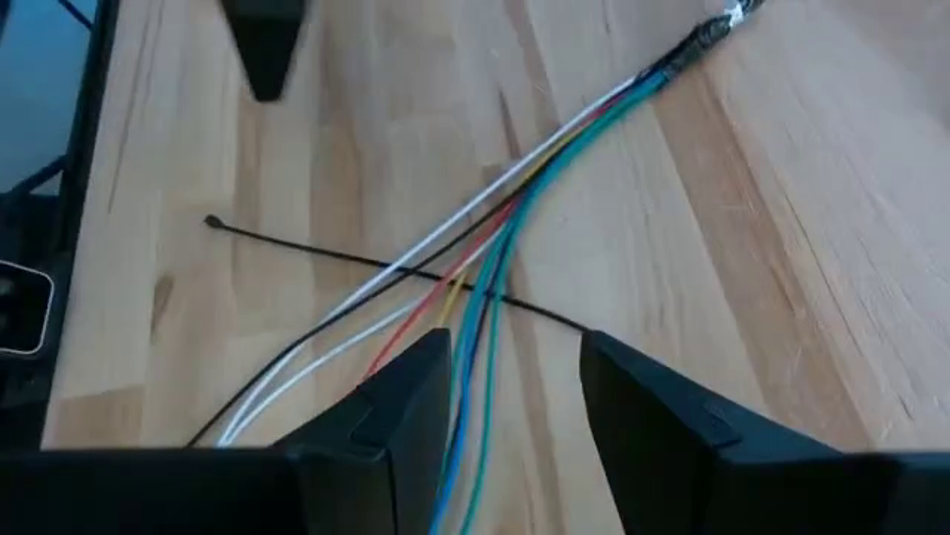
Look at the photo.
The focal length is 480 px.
For the fingers to line up with the black ziptie at (356, 256), the hand should shift 67 mm left.
The black ziptie at (356, 256) appears at a camera distance of 228 mm.
